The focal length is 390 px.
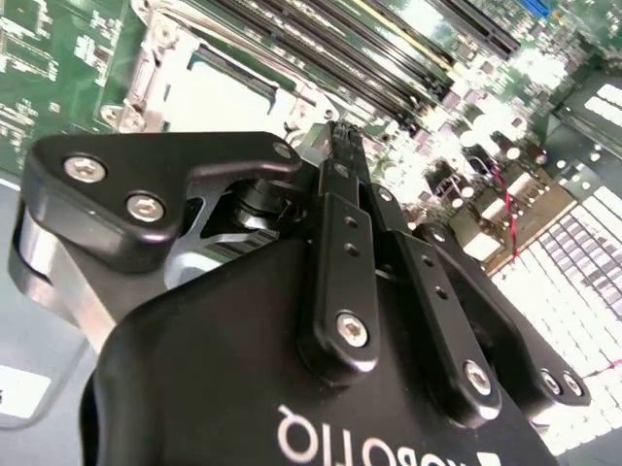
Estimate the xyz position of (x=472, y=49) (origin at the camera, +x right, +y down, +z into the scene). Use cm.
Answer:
(7.5, -8.4, 17.6)

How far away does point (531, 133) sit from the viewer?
0.201 metres

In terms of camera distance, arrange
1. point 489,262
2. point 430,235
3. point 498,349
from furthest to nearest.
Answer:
point 489,262
point 430,235
point 498,349

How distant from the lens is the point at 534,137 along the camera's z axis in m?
0.202

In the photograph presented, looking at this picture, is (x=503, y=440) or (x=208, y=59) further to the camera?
(x=208, y=59)

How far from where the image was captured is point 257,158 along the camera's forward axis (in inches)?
4.27

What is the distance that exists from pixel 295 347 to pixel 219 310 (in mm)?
15

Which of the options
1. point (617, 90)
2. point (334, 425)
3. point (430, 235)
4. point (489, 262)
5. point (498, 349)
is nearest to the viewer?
point (334, 425)

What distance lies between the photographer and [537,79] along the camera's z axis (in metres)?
0.185

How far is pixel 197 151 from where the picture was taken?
97mm

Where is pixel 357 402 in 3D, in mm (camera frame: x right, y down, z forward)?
(8, 29, 66)

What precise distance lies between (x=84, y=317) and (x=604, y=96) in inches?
8.45

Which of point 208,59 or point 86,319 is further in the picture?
point 208,59

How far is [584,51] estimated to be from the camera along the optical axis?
0.582 ft

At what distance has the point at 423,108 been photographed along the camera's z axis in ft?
0.590

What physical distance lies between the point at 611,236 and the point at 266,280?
15.9 cm

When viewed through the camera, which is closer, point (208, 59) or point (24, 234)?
point (24, 234)

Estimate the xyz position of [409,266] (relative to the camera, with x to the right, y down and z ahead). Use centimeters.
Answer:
(2.5, 0.9, 9.7)

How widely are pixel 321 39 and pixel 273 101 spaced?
0.116 ft

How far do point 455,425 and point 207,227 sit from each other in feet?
0.256

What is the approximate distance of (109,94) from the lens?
0.621ft

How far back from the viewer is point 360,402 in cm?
6.6

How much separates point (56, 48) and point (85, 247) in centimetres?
15.5
